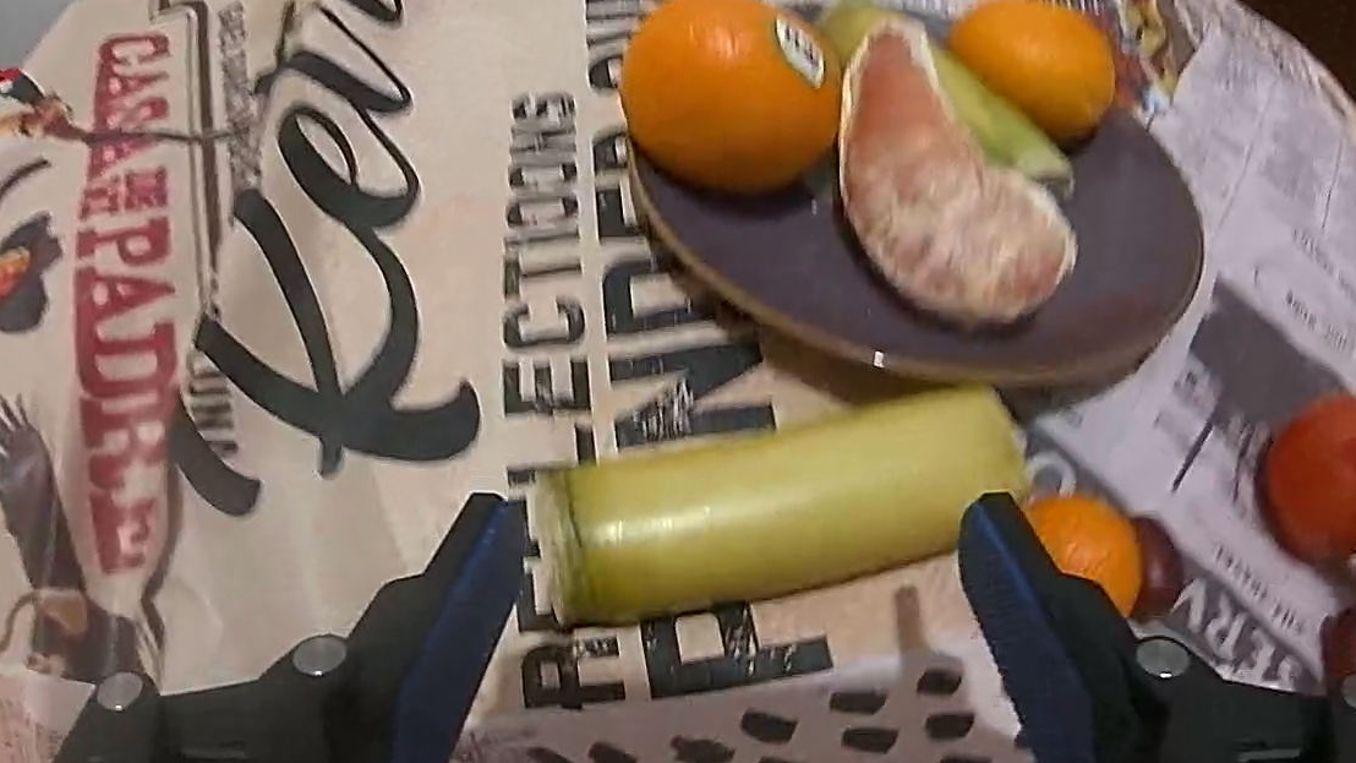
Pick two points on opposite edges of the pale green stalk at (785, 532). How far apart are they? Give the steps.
Real span: about 3.8 cm
Edge pixels: (765, 429), (798, 594)
Apparent span = sqrt((798 - 765)^2 + (594 - 429)^2) = 168 px
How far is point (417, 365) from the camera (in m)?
0.194
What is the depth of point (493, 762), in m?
0.139
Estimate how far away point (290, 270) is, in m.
0.200
